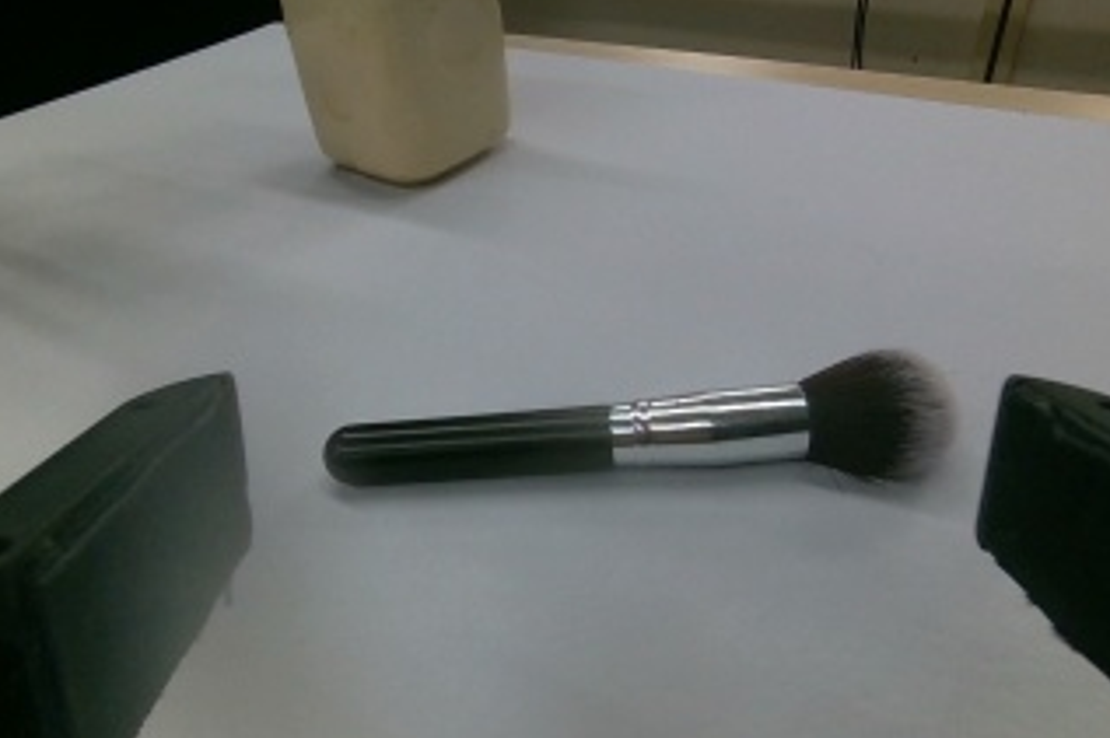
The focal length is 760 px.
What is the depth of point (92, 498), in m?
0.064
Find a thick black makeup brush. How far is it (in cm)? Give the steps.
Location: (859, 421)
Opposite edges: (396, 421), (950, 413)
Size in the image = √((950 − 396)² + (421 − 413)²) = 554 px
Physical size ≈ 14.2 cm
Depth = focal length × physical size ÷ size in the image = 760 × 14.2 ÷ 554 = 19.5 cm
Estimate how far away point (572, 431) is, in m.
0.201
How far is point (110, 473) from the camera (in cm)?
6.7
